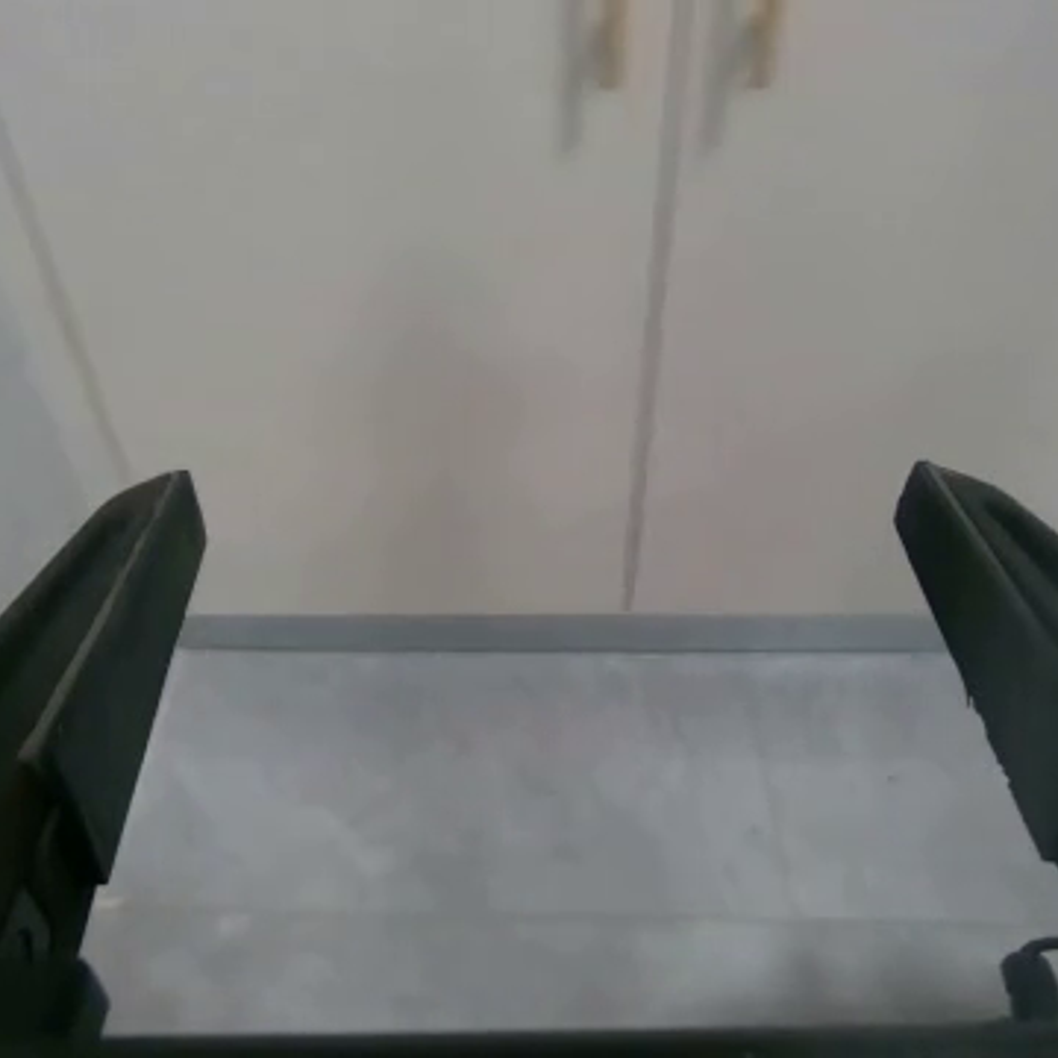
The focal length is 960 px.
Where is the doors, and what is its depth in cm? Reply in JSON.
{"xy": [427, 265], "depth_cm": 63.9}
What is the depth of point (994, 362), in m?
0.675
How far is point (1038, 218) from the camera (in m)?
0.603
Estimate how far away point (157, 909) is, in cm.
79.7
